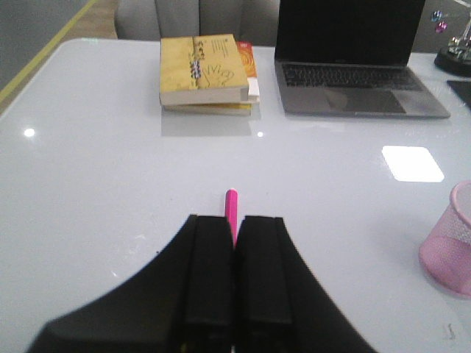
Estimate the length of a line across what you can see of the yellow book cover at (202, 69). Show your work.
Physical size: about 14.3 cm
Opposite edges: (161, 71), (244, 67)
Size in the image = sqrt((244 - 161)^2 + (71 - 67)^2) = 83 px
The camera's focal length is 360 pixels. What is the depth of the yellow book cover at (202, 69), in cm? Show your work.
Depth = focal length * physical size / size in the image = 360 * 14.3 / 83 = 62.0 cm
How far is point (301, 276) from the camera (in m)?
0.086
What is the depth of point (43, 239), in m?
0.420
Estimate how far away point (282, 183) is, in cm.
51.1
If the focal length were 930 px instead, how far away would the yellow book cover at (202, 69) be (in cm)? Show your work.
Depth = focal length * physical size / size in the image = 930 * 14.3 / 83 = 160.2 cm
